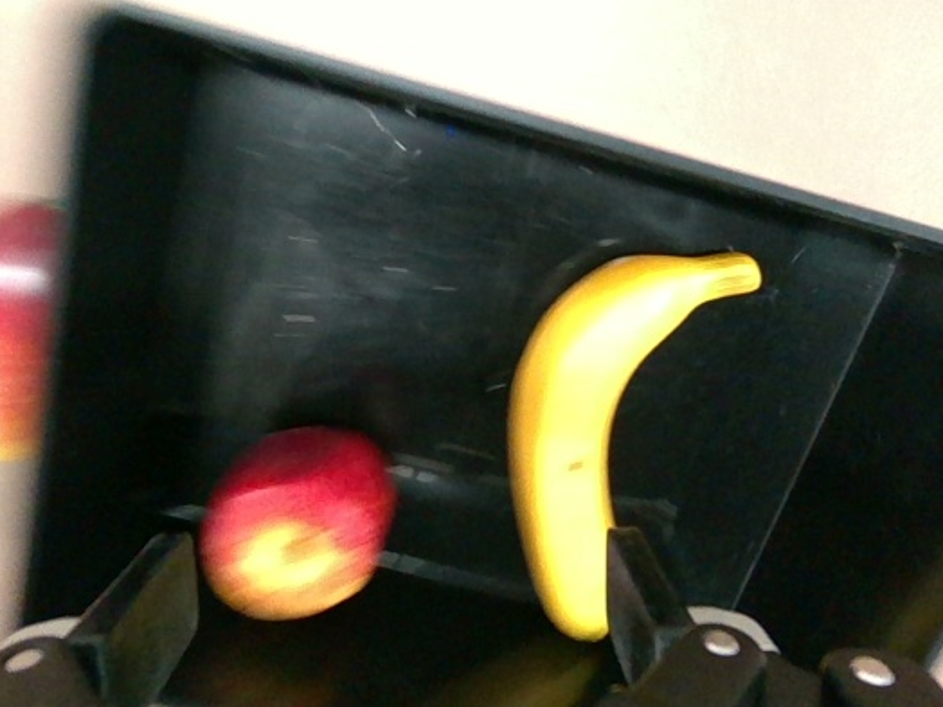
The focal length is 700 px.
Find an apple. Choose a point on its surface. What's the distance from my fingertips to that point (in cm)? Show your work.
Where the fingertips would meet: at (404, 546), depth ≈ 16.4 cm
Apple: at (301, 524), depth ≈ 26.3 cm
Forward = object depth - fingertip depth = 26.3 - 16.4 = 9.9 cm
Right of the fingertips ≈ -4.5 cm
Down from the fingertips ≈ 2.9 cm
Straight-line distance = √(forward² + right² + down²) = √(9.9² + (-4.5)² + 2.9²) = 11.3 cm
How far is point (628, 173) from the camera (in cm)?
28.2
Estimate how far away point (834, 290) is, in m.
0.296
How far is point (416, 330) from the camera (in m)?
0.304
